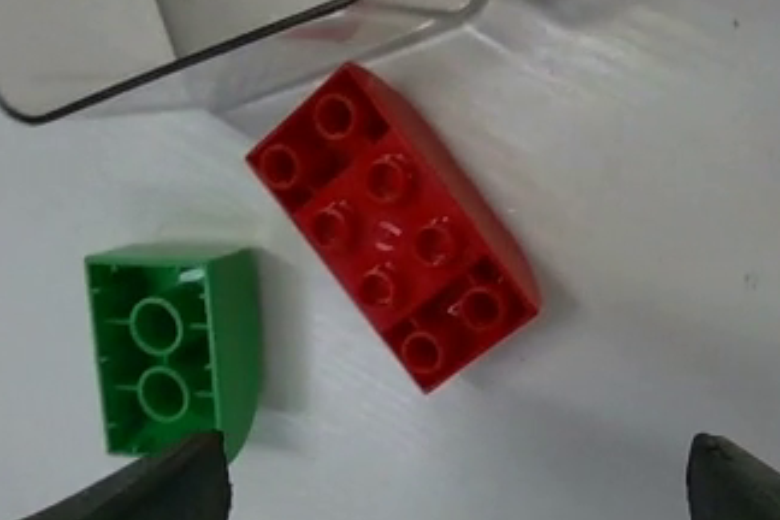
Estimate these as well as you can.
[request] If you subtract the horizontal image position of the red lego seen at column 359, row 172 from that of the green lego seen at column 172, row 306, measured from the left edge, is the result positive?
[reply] no
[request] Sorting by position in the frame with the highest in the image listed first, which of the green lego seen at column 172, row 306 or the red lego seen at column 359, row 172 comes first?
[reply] the red lego
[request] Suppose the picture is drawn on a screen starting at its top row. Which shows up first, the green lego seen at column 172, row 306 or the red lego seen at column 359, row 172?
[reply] the red lego
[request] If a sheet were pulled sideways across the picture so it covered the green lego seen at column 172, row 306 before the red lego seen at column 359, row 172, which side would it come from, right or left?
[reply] left
